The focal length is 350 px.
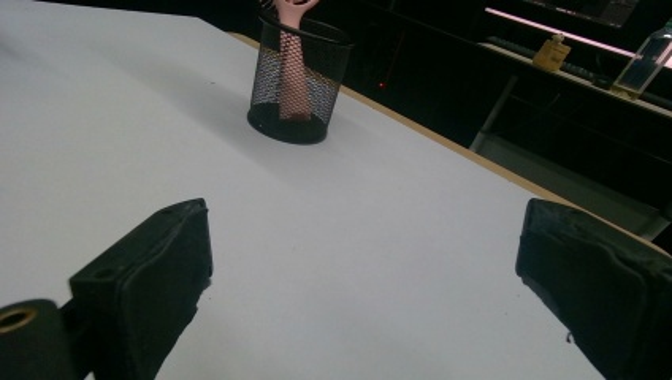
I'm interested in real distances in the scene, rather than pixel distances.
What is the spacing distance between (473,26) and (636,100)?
69.7 centimetres

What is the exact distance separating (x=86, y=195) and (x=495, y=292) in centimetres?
26.5

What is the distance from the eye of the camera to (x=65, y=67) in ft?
1.05

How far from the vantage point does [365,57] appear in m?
1.94

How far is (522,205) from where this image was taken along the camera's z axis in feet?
1.20

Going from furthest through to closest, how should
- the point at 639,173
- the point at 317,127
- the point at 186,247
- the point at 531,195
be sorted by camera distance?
the point at 639,173, the point at 531,195, the point at 317,127, the point at 186,247

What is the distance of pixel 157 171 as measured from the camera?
0.771 feet

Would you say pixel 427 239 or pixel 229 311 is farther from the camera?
pixel 427 239

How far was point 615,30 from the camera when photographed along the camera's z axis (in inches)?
49.74

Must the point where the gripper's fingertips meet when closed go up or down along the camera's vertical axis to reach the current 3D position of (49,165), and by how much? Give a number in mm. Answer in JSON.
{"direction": "up", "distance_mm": 21}

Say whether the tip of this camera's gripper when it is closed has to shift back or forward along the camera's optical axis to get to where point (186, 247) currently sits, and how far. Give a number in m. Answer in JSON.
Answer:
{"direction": "back", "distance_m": 0.038}

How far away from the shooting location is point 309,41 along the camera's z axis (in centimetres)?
28.0

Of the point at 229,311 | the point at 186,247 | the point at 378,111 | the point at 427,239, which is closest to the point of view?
the point at 186,247

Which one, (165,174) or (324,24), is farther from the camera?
(324,24)

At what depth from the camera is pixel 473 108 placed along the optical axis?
1.64 m

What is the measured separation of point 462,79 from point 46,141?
1702mm

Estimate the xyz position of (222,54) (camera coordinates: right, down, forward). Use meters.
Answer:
(-0.164, -0.197, 0.499)

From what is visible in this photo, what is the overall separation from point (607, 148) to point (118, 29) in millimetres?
1739

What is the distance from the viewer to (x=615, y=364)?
0.06 m

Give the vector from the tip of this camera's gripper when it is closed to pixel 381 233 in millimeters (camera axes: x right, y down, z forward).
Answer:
(25, 25, 140)

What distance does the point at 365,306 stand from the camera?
0.19 meters

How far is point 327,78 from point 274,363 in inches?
9.30

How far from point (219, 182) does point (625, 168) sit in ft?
5.71

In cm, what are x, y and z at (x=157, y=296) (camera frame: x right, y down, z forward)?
(-3.3, 2.0, 6.4)

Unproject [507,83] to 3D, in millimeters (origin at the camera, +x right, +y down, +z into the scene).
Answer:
(763, -472, 1516)

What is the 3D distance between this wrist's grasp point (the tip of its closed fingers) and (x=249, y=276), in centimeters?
10.0
